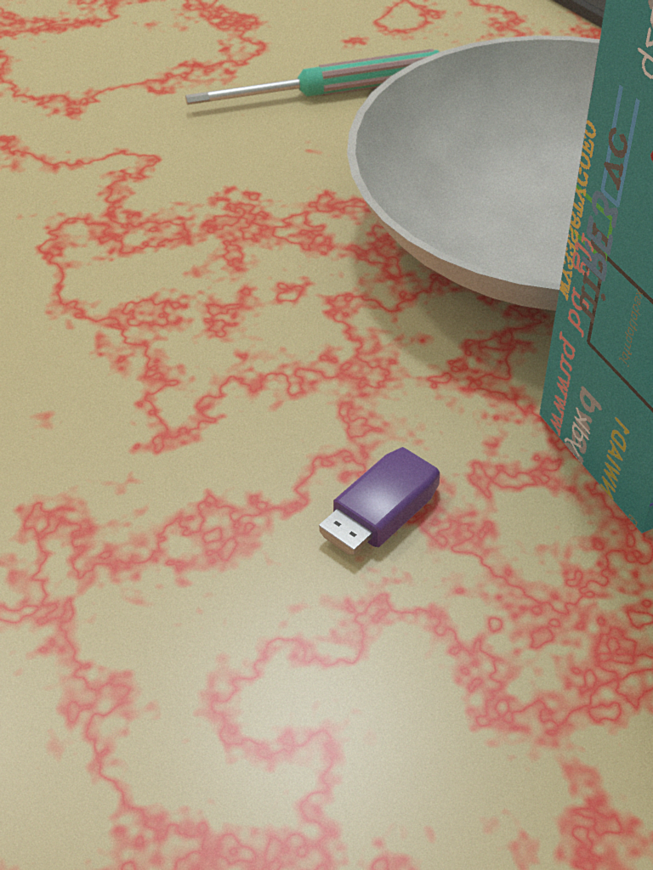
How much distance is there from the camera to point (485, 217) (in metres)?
0.48

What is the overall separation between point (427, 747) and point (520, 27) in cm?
38.5

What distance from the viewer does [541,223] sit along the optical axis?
48.1cm

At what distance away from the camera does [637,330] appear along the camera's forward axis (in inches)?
13.56

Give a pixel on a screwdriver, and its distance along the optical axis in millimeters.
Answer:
[326,78], 544 millimeters

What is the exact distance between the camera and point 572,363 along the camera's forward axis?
38.3 centimetres

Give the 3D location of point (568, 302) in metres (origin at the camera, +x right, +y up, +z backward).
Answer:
(0.073, 0.040, -0.373)

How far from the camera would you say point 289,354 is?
0.44 meters

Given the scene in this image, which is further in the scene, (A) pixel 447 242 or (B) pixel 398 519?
(A) pixel 447 242

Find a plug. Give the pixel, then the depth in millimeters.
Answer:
(380, 501), 378 millimeters

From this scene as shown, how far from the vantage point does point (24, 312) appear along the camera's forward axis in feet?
1.49

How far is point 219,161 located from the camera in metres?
0.52

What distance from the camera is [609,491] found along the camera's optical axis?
1.279ft

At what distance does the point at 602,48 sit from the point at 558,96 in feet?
0.67

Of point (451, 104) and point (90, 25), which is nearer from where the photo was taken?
point (451, 104)

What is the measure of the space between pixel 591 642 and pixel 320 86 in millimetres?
295

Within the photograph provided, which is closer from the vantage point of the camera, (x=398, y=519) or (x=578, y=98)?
(x=398, y=519)

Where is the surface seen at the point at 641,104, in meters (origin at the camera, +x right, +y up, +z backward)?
(0.078, 0.082, -0.309)

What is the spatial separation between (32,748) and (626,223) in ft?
0.70
